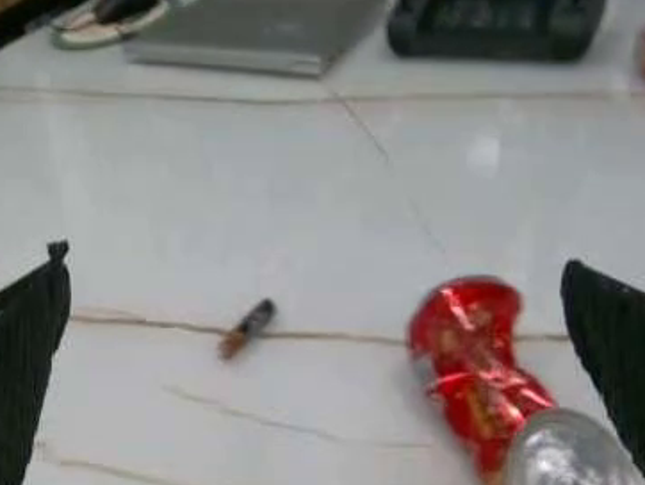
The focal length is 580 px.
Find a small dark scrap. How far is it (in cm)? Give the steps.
Pixel: (246, 328)
Edges: (221, 354), (273, 305)
Span in pixels = √((273 − 221)² + (354 − 305)²) = 71 px
True span ≈ 4.2 cm
Distance from the camera = focal length × true span ÷ span in pixels = 580 × 4.2 ÷ 71 = 34.3 cm
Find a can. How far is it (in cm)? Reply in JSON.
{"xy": [521, 434], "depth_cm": 23.3}
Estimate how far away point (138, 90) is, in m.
0.718
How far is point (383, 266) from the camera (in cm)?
39.2
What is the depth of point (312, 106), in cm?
59.2
